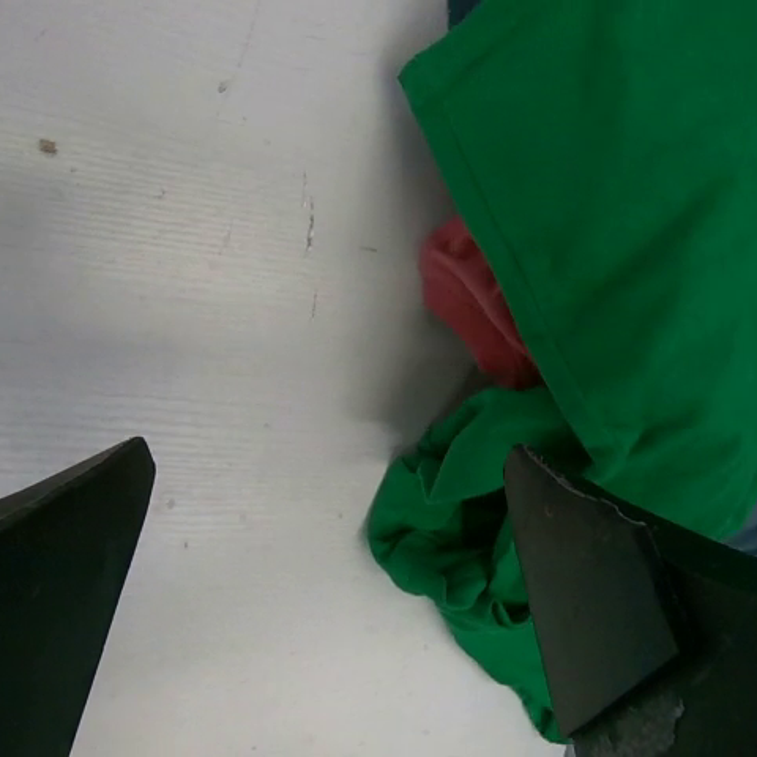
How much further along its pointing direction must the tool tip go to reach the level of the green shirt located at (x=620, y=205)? 0.116 m.
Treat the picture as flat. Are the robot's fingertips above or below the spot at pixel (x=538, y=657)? Above.
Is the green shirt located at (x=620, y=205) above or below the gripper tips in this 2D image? Above.
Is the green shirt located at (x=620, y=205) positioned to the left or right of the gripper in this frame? Right.
